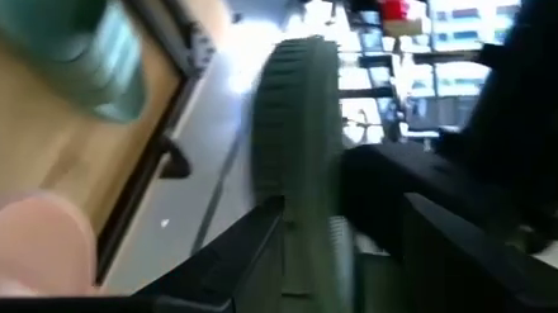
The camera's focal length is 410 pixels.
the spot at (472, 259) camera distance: 67 millimeters
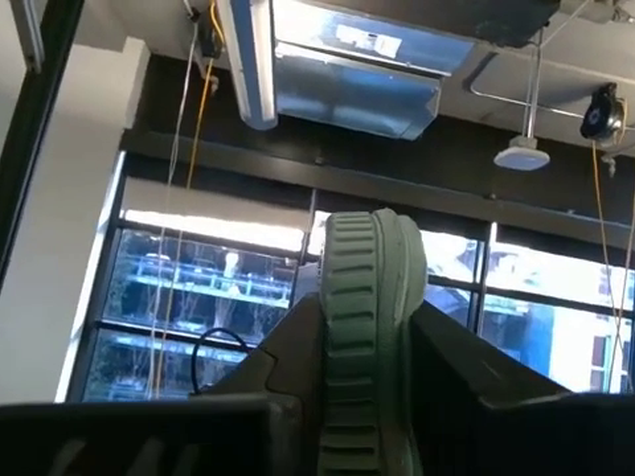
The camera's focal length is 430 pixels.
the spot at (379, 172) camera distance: 3926 millimeters
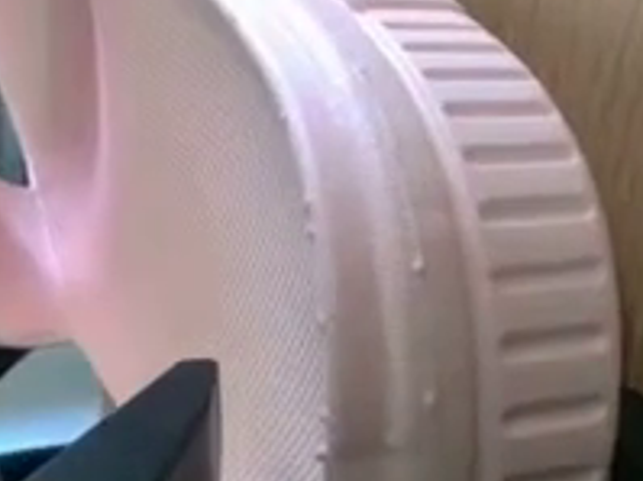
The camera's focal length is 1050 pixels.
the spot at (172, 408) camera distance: 89 millimeters
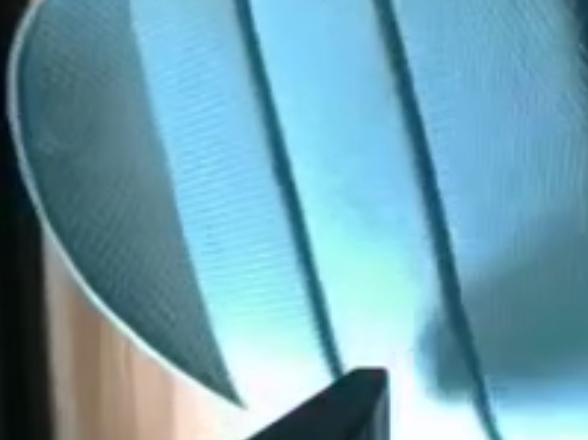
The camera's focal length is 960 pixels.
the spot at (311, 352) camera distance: 131 millimeters
